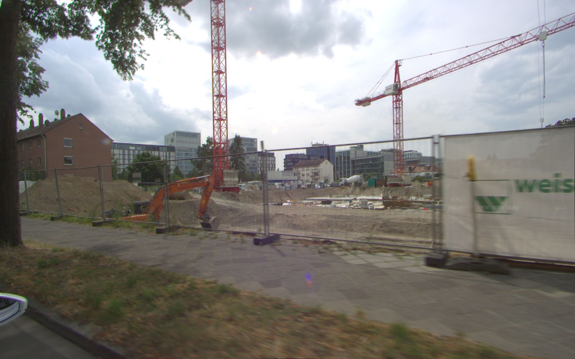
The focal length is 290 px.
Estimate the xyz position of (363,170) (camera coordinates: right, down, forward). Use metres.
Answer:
(1.42, -0.26, 5.49)

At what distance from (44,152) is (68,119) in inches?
259

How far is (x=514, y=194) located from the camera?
423 centimetres

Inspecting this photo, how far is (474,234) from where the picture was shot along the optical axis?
178 inches

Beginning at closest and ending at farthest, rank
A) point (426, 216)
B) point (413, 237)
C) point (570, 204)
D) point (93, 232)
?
point (570, 204) → point (93, 232) → point (413, 237) → point (426, 216)

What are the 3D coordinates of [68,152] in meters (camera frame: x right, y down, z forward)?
(-34.76, -4.98, 46.50)

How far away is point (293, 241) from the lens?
22921mm

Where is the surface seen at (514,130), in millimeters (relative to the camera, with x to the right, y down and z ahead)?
(3238, -744, 4203)

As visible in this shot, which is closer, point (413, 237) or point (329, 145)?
point (329, 145)

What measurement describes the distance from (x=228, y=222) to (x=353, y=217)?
13.7m

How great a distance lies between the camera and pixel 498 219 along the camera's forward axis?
4.34 metres

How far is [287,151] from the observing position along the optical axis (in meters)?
6.23

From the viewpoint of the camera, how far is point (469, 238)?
4.54 metres

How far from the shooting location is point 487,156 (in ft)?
14.4

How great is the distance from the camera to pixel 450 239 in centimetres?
468

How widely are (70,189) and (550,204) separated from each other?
34972 millimetres

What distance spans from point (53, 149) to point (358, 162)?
5437 cm

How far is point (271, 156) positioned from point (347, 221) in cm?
2291

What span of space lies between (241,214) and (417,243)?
19971 millimetres

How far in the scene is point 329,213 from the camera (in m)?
31.9

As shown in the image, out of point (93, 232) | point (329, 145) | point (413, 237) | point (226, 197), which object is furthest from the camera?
point (226, 197)

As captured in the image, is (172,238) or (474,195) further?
(172,238)

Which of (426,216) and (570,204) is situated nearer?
(570,204)
